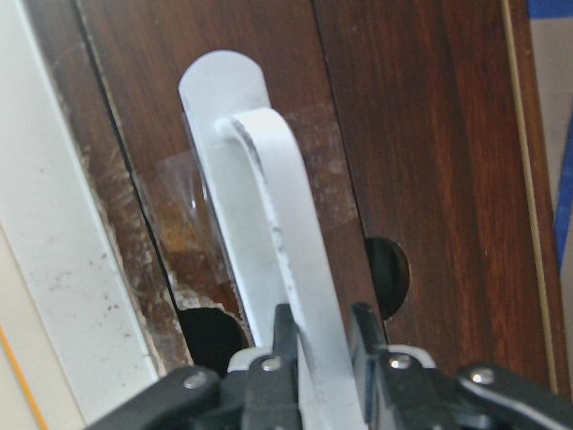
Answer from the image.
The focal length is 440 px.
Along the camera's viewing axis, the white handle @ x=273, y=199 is 0.125m out.
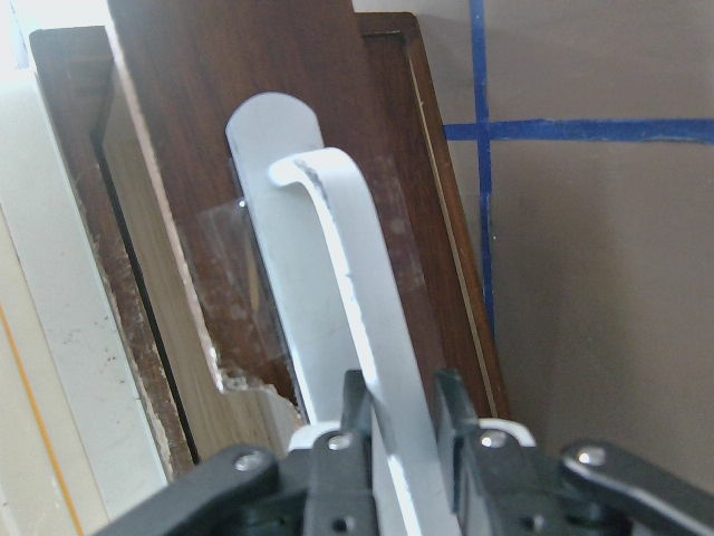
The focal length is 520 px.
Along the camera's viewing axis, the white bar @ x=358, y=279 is 0.132m out.
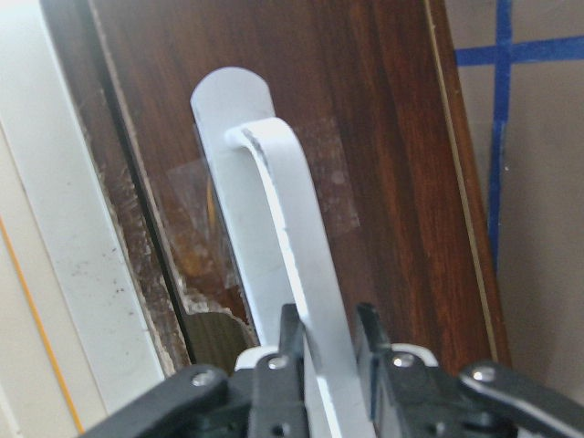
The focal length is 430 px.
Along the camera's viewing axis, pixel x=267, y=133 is 0.136m out.
